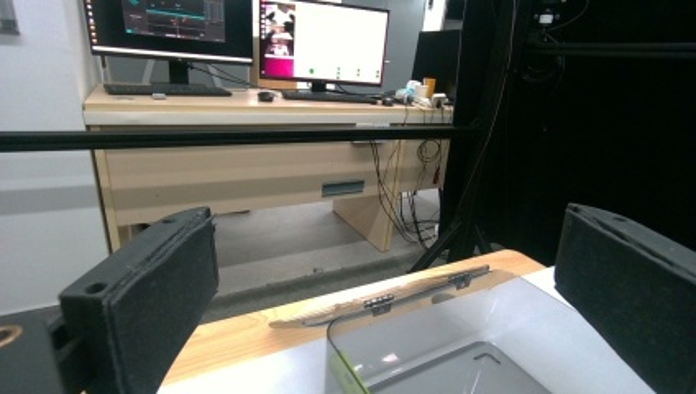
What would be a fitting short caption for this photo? Robot gripper over a clear container in an office
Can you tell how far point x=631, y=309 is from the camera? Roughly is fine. 0.07 metres.
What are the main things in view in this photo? Two black gripper fingers, a clear container, a wooden tabletop, a desk with monitors and keyboards, hanging cables and a black horizontal bar are in view.
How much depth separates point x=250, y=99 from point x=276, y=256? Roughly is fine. About 0.30 metres.
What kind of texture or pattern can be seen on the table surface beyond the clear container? It has a light brown wood grain.
